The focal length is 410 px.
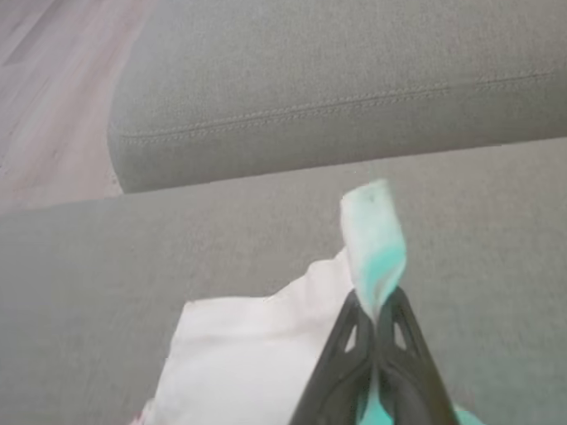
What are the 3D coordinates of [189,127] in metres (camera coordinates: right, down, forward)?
(-0.091, -0.083, 0.453)

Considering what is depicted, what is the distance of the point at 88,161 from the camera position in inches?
45.97

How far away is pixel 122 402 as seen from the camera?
0.724ft

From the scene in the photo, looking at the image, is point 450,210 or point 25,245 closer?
point 450,210

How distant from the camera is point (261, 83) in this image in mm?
435

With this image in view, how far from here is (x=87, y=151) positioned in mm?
1192

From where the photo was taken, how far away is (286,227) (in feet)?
0.880

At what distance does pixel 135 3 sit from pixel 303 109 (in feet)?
5.037

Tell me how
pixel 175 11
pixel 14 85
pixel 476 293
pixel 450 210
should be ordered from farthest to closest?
1. pixel 14 85
2. pixel 175 11
3. pixel 450 210
4. pixel 476 293

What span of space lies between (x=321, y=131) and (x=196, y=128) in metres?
0.128

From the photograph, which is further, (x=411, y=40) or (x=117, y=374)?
(x=411, y=40)

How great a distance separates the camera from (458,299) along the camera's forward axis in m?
0.192

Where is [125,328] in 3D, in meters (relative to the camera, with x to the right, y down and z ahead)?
(-0.091, 0.069, 0.254)

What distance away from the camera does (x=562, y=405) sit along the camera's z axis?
0.475ft

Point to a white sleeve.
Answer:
(237, 380)

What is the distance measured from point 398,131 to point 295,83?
4.32 inches

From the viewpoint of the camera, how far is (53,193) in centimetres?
113.0

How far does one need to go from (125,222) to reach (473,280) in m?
0.254

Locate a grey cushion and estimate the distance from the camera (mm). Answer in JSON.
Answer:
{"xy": [369, 59], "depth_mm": 397}
